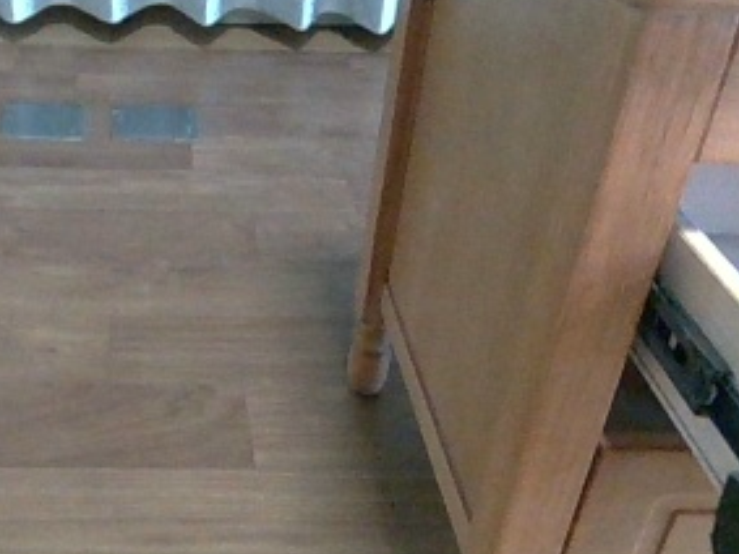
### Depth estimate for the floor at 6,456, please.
33.6 inches

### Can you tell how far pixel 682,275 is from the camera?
18.5 inches

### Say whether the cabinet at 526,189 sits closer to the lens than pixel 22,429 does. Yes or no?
Yes

